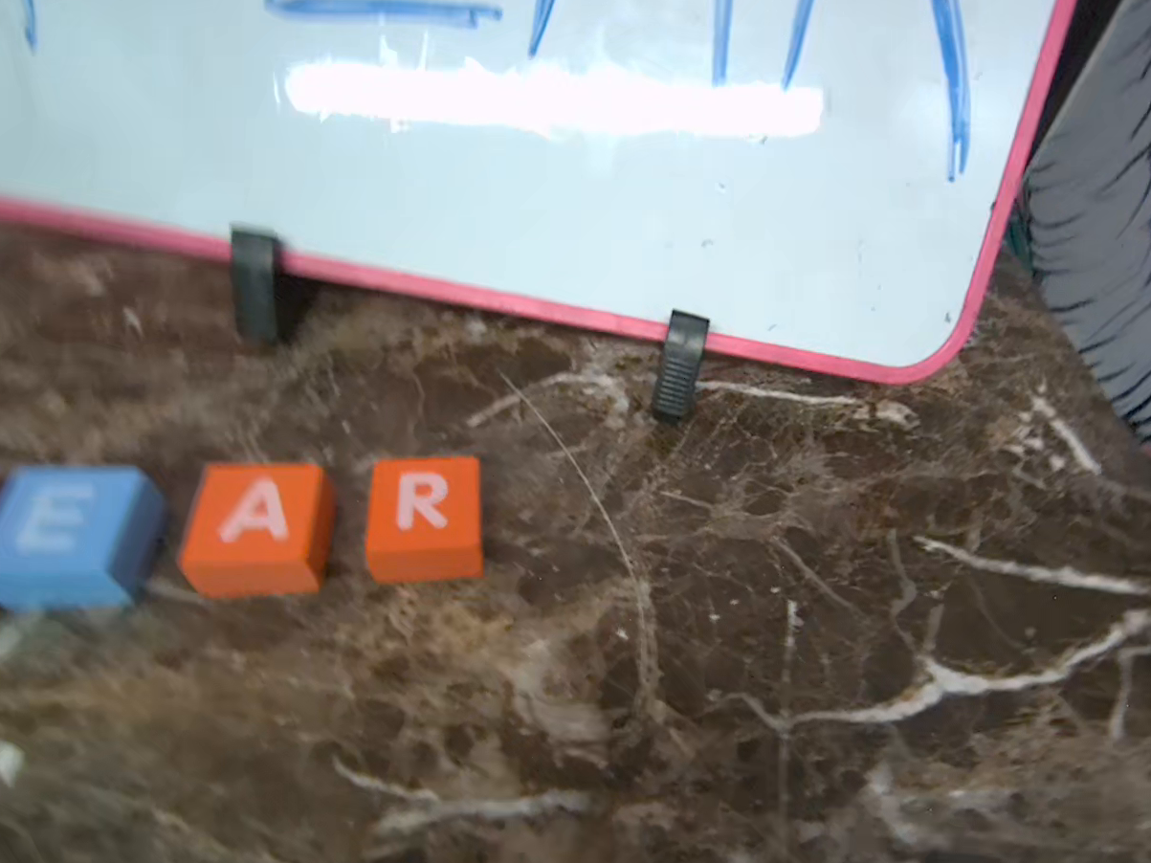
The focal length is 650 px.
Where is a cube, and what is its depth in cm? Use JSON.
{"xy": [63, 549], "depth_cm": 15.5}
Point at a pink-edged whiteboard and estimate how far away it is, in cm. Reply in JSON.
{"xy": [599, 131], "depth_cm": 19.5}
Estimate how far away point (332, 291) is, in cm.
23.6
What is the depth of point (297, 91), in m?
0.19
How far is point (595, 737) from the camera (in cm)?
16.6
